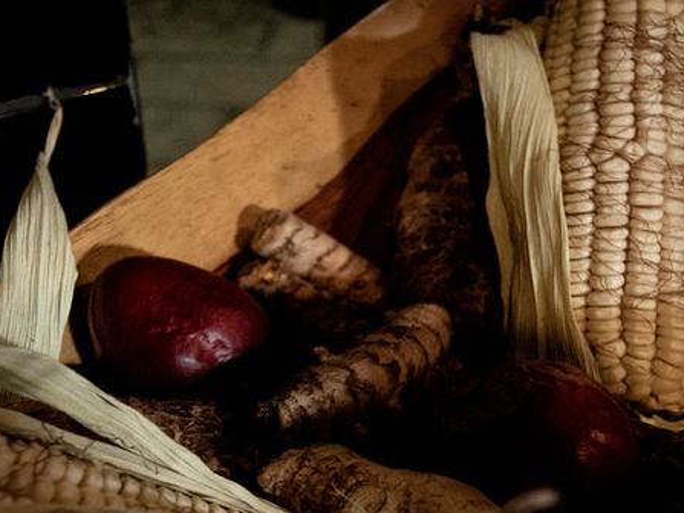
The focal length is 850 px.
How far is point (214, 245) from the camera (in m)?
0.322
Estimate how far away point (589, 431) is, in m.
0.227
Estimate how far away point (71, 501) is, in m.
0.200
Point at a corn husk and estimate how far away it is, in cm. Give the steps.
Location: (528, 199)
Edge pixels: (507, 31), (550, 356)
Apparent size = √((550 - 507)² + (356 - 31)²) = 328 px
Physical size ≈ 10.9 cm
Distance = focal length · physical size / apparent size = 850 · 10.9 / 328 = 28.2 cm
